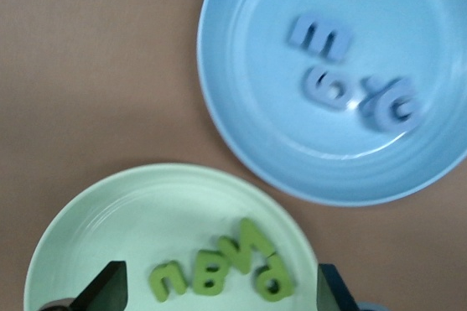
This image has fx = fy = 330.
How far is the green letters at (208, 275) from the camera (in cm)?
23.8
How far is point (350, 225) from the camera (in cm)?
23.8
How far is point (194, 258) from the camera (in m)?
0.235
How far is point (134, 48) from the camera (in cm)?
22.3
